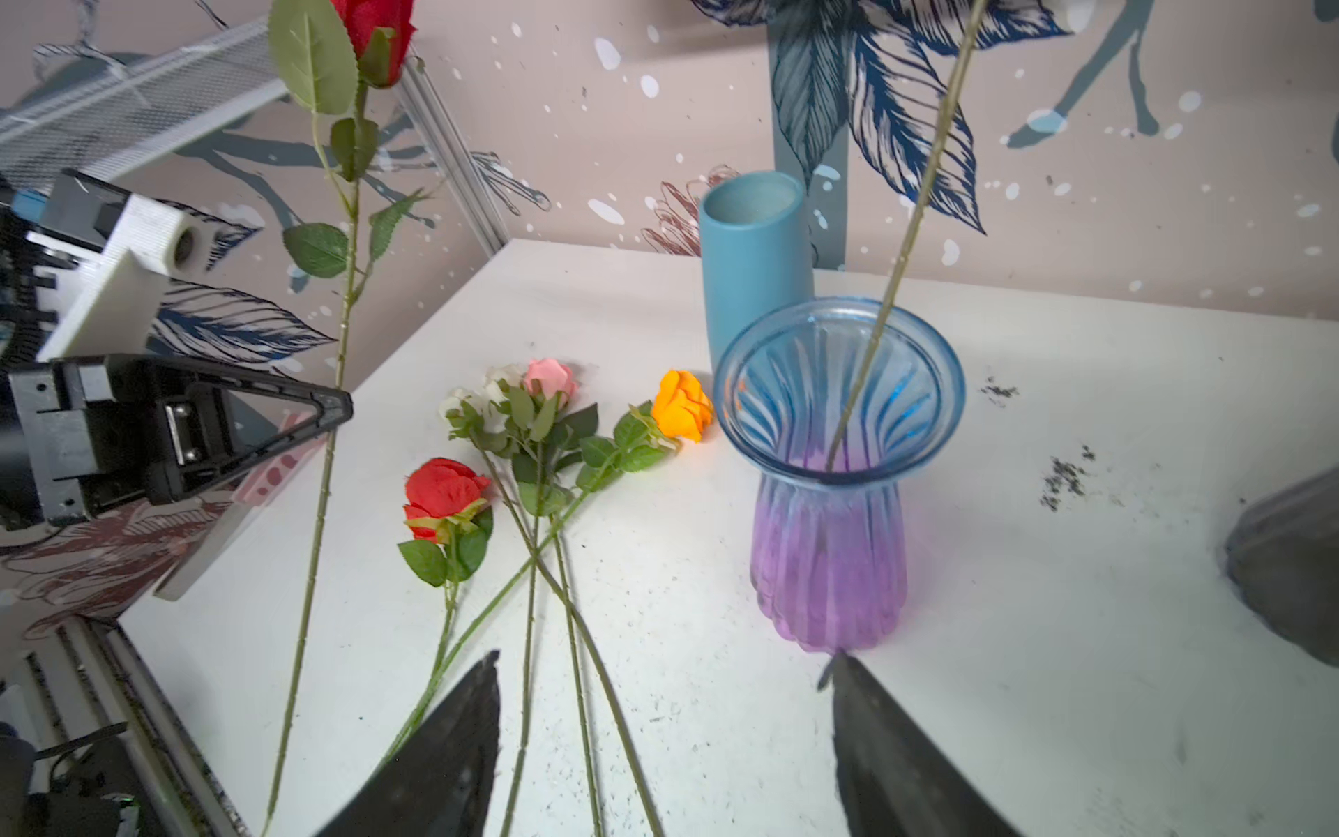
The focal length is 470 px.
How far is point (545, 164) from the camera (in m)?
0.73
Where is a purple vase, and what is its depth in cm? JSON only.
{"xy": [830, 553], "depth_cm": 23.9}
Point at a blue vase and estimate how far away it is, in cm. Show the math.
Location: (741, 245)
Edge pixels: (703, 273), (811, 264)
Size in the image = √((811 - 703)² + (273 - 264)²) = 108 px
Real size ≈ 7.5 cm
Distance = focal length × real size / size in the image = 470 × 7.5 / 108 = 32.6 cm
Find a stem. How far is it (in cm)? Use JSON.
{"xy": [272, 806], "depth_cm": 35.2}
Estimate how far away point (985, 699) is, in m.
0.30
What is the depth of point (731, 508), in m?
0.42
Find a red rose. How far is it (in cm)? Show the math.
Location: (443, 486)
Edge pixels: (445, 458), (448, 516)
Size in the image = √((448 - 445)² + (516 - 458)²) = 58 px
Real size ≈ 5.5 cm
Distance = focal length × real size / size in the image = 470 × 5.5 / 58 = 44.6 cm
